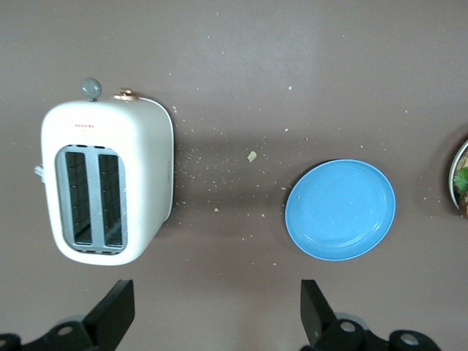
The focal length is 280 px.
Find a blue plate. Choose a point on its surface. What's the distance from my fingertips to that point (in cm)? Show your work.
Where the fingertips would meet: at (218, 285), depth ≈ 16.4 cm
Blue plate: at (340, 206), depth ≈ 53.0 cm
Forward = object depth − fingertip depth = 53.0 − 16.4 = 36.6 cm
Right of the fingertips ≈ 20.5 cm
Down from the fingertips ≈ -1.0 cm
Straight-line distance = √(forward² + right² + down²) = √(36.6² + 20.5² + (-1.0)²) = 42.0 cm
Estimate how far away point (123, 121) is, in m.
0.34
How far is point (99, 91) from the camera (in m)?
0.35
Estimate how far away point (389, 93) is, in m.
0.47
